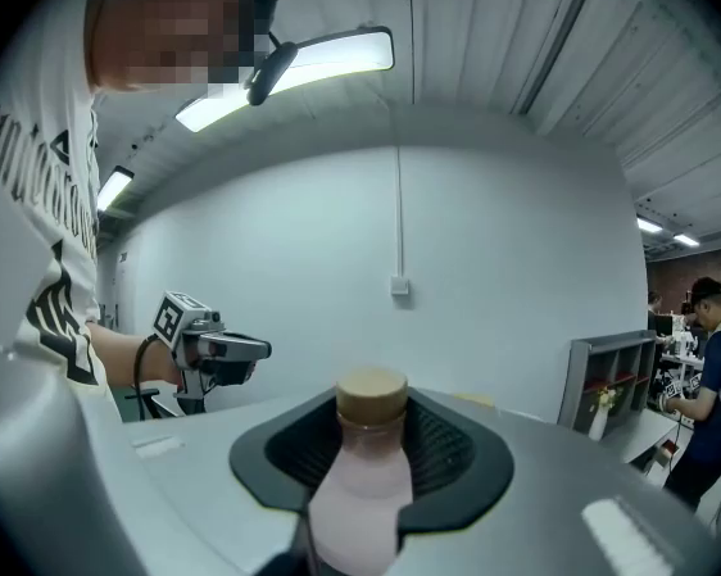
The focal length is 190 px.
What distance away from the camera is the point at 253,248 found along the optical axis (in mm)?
1174

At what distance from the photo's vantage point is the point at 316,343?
102.9cm

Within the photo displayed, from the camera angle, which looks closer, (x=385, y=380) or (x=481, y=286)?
(x=385, y=380)

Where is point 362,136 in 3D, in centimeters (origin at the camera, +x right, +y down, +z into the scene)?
(0.2, -98.5, 109.2)

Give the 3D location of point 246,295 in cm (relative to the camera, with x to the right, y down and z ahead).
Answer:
(-72.6, 4.4, 115.4)

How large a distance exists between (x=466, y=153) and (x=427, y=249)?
68.0cm

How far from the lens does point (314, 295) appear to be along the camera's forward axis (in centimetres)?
105.3

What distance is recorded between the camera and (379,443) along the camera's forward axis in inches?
3.25

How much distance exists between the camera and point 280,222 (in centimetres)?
114.6

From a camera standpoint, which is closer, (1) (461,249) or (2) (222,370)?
(2) (222,370)

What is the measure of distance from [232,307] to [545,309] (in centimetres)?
188.6

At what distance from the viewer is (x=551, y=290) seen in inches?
31.03

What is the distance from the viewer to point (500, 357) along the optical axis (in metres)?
0.823

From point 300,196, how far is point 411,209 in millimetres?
672

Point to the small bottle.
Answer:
[367, 484]

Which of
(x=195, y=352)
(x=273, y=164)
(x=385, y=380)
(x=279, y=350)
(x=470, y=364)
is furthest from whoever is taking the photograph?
(x=273, y=164)

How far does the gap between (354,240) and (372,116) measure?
3.076 feet

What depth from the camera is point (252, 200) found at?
122.0 cm
